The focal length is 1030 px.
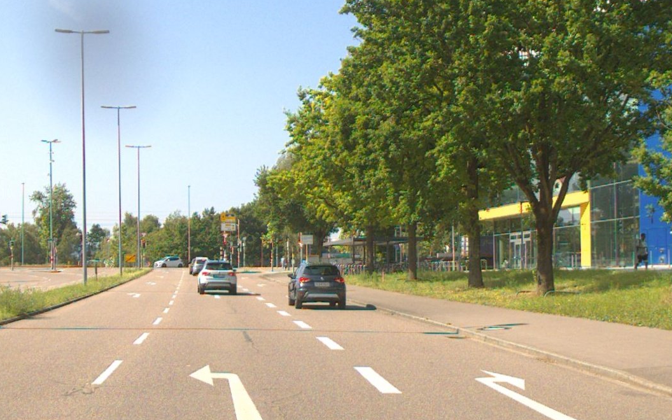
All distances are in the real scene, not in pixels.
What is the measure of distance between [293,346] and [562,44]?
16.7 meters

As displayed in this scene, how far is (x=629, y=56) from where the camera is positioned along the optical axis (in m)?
32.8

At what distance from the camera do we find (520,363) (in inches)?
629

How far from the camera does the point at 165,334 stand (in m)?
20.4

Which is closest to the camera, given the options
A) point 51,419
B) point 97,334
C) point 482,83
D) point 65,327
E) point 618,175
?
point 51,419

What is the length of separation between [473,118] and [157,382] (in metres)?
25.3

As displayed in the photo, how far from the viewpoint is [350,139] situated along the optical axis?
4423 centimetres

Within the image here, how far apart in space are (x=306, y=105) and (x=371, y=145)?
86.0 feet

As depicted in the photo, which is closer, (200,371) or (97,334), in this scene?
(200,371)

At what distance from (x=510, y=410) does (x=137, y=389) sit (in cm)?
419

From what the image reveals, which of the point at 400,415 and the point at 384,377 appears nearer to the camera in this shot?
the point at 400,415

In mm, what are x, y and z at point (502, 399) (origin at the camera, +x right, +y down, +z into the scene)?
(1869, 2036, 11610)

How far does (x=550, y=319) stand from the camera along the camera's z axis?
23.9 meters

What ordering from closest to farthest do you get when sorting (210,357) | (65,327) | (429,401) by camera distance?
1. (429,401)
2. (210,357)
3. (65,327)

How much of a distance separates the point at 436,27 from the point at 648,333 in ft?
52.9

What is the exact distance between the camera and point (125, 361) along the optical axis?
49.0ft

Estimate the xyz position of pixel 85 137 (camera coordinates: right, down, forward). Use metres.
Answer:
(-12.26, -3.39, 49.93)

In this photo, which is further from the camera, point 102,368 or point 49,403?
point 102,368

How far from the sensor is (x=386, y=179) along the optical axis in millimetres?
46987

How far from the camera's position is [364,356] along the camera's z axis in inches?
646

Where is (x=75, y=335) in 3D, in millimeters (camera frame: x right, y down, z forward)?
(-5150, 2353, 19981)

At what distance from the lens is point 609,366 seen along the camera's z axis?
14725mm

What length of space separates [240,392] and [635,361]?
632 centimetres
